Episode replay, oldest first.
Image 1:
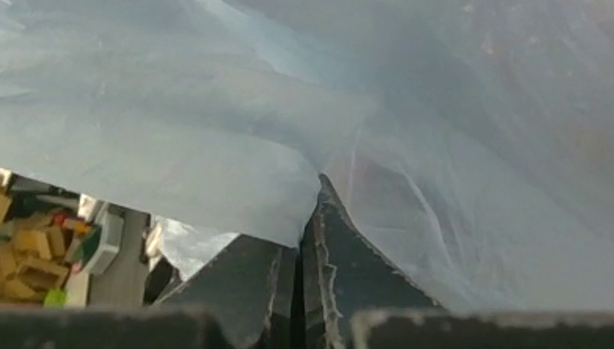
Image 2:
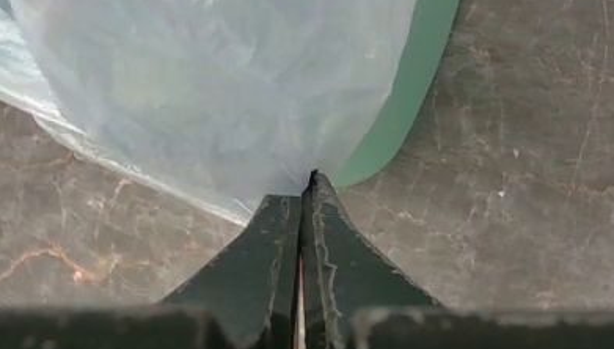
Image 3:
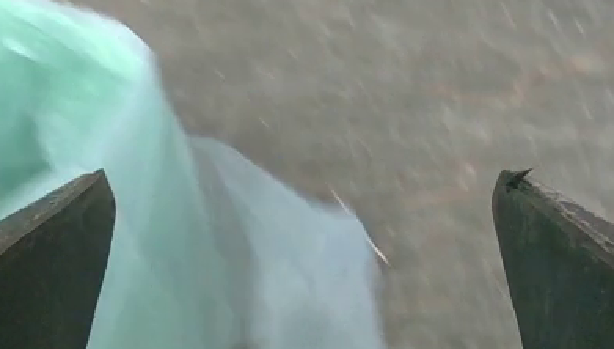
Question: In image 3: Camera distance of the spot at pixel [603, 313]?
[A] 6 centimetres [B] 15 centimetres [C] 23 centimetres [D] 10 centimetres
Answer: D

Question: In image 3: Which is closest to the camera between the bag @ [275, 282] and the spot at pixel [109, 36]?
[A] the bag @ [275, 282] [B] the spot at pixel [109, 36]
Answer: B

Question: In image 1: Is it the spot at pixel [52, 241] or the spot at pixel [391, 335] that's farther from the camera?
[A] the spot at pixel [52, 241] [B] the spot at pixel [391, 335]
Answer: A

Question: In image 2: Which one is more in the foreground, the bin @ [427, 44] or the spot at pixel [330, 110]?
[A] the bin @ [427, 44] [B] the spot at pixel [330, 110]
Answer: B

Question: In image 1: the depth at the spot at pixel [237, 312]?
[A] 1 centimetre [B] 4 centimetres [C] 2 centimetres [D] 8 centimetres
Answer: D

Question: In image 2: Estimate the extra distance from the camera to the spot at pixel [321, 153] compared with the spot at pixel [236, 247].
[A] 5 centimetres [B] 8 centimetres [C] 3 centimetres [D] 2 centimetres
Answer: A

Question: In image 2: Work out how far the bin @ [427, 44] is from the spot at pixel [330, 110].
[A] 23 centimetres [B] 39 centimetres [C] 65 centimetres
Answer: A

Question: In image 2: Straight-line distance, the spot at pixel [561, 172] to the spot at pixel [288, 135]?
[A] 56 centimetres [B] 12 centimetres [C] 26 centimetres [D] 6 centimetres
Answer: C

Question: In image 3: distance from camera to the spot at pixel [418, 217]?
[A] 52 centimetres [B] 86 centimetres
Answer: A

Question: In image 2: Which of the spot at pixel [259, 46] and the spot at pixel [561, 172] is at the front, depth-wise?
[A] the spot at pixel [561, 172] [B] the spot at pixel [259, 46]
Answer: B

